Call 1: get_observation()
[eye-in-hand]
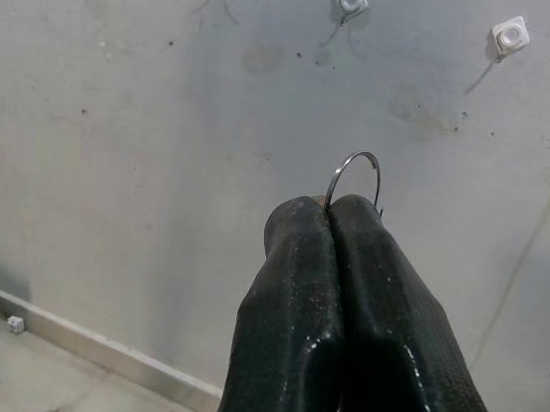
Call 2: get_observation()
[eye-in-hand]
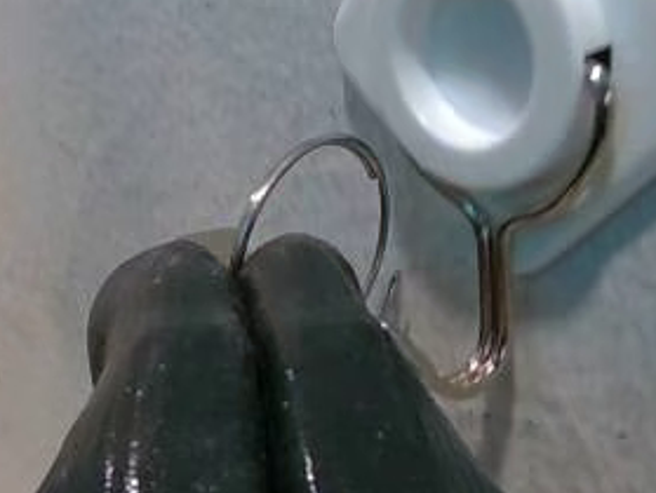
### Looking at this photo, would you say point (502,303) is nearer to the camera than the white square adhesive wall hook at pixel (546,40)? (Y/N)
N

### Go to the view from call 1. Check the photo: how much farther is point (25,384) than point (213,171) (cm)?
Approximately 16.5 cm.

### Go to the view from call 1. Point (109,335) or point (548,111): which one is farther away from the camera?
Point (109,335) is deeper.

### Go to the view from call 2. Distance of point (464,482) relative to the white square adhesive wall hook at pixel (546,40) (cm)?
I get 4.7 cm.

